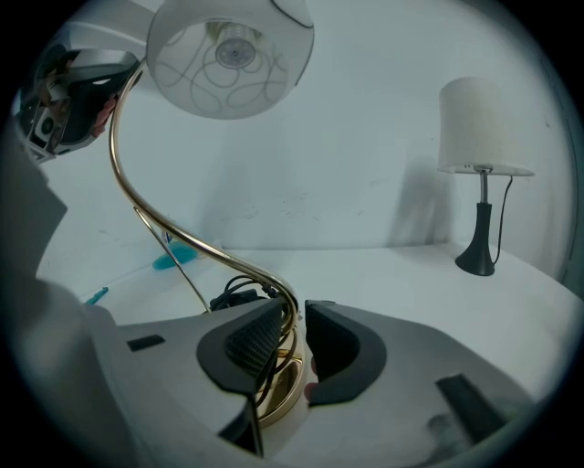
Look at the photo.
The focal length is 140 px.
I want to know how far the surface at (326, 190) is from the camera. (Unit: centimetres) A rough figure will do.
37 cm

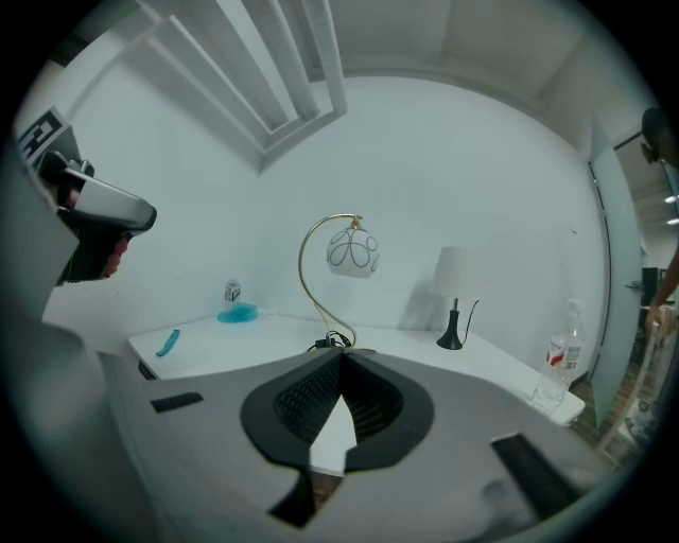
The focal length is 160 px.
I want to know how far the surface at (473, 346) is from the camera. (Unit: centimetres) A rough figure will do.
47 cm

